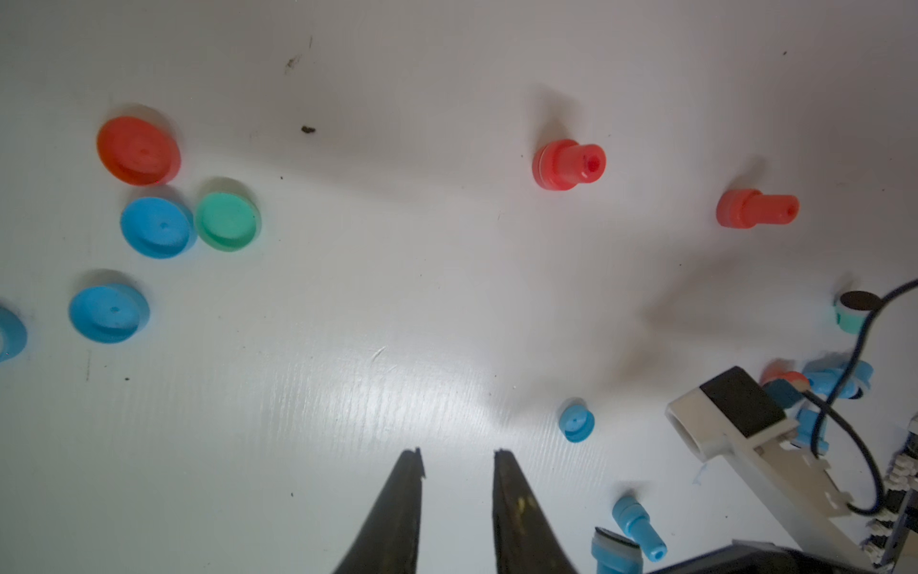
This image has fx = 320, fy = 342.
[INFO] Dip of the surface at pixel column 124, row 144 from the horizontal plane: 17°
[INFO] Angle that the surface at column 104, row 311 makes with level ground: 10°
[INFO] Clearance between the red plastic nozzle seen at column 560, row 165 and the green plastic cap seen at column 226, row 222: 14.8 cm
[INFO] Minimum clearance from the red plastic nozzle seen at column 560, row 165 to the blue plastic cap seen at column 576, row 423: 15.1 cm
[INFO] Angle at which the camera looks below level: 69°
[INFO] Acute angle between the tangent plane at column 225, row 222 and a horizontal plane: 7°
